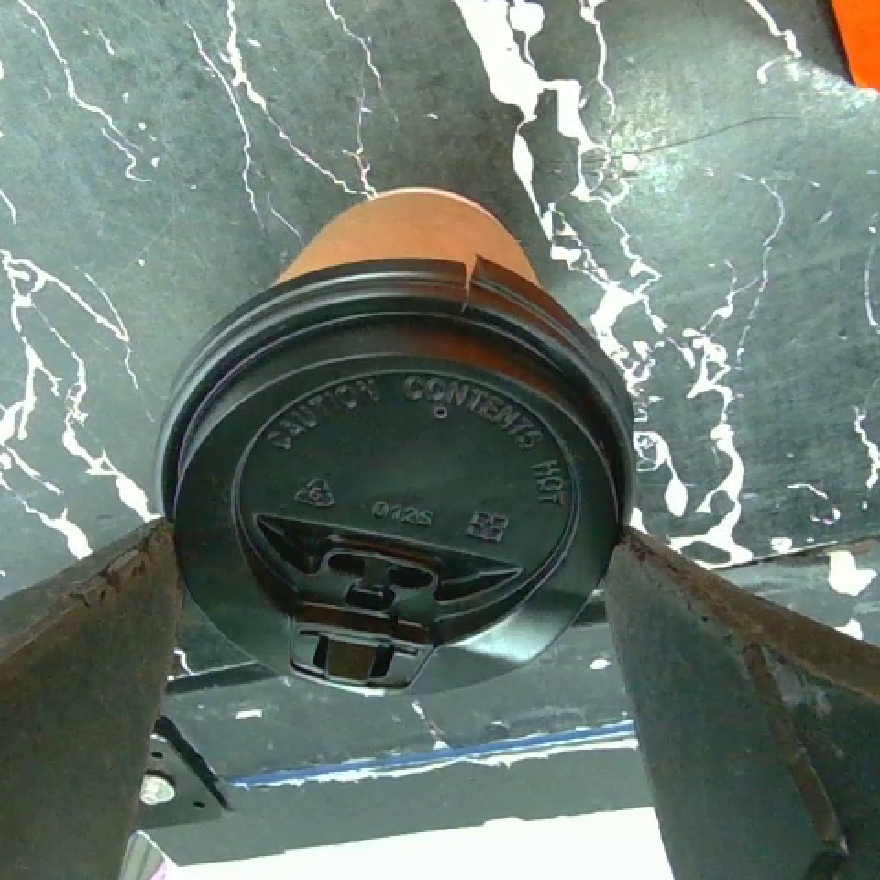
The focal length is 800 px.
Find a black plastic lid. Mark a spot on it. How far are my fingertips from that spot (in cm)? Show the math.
Where the fingertips would meet: at (392, 542), depth ≈ 14.9 cm
Black plastic lid: at (395, 450), depth ≈ 12.8 cm
Ahead = object depth - fingertip depth = 12.8 - 14.9 = -2.1 cm
Right of the fingertips ≈ 0.1 cm
Down from the fingertips ≈ -1.7 cm
Total distance = √(ahead² + right² + down²) = √((-2.1)² + 0.1² + (-1.7)²) = 2.7 cm
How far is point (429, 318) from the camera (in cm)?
12.1
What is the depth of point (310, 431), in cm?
12.6
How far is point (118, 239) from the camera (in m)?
0.222
